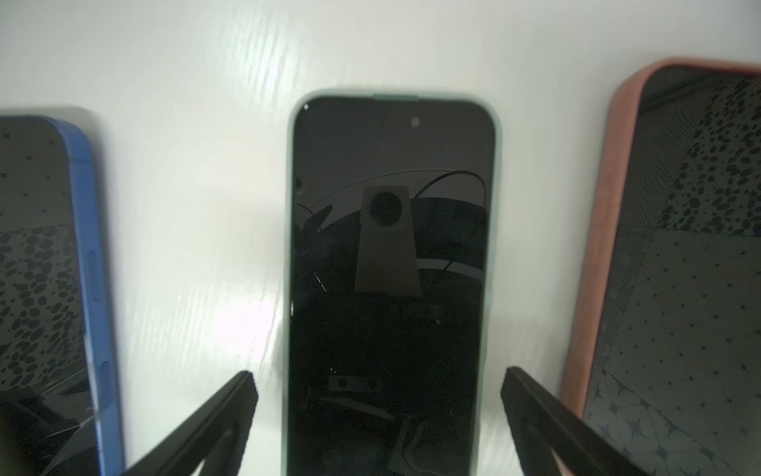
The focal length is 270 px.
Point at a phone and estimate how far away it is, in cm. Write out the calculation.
Pixel: (392, 179)
Edge pixels: (289, 284), (483, 288)
Size in pixels = √((483 - 289)² + (288 - 284)²) = 194 px
True size ≈ 7.0 cm
Depth = focal length · true size / size in pixels = 270 · 7.0 / 194 = 9.7 cm
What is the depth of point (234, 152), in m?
0.10
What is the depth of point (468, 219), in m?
0.10
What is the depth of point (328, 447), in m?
0.10
